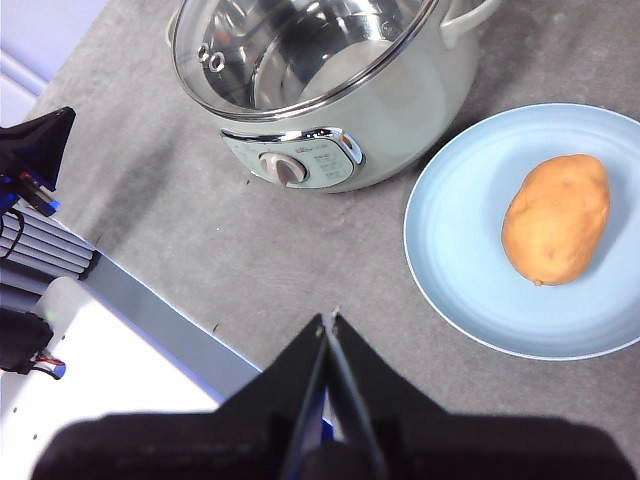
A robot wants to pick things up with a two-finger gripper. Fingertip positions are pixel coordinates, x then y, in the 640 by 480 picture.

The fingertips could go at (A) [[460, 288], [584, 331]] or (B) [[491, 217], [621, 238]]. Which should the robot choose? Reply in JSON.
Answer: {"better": "B", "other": "misses"}

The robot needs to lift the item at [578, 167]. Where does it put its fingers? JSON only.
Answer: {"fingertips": [[496, 206], [619, 241]]}

